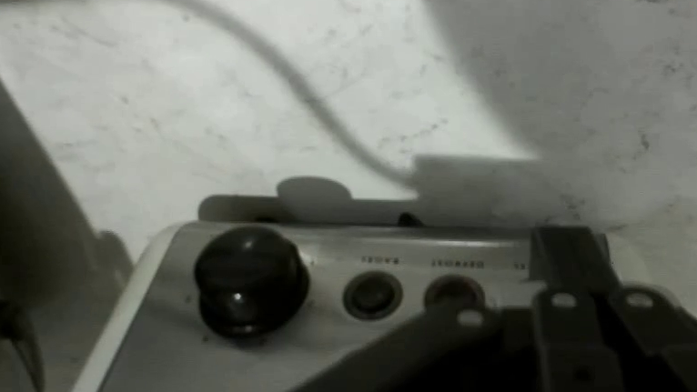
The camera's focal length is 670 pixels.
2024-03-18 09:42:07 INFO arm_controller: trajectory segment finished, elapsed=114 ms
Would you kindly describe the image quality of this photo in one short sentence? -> The photo is somewhat blurry and grainy, with muted, nearly colourless tones.
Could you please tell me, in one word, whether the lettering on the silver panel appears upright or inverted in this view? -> Inverted
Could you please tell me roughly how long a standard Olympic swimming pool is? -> A standard Olympic swimming pool is 50 metres long.
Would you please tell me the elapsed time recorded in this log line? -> The recorded elapsed time is 114 ms.
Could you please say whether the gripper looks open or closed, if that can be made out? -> The gripper's dark parts are only partly in view at the lower right, so it isn't clear whether it is open or closed.
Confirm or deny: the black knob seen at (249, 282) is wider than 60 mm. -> No.
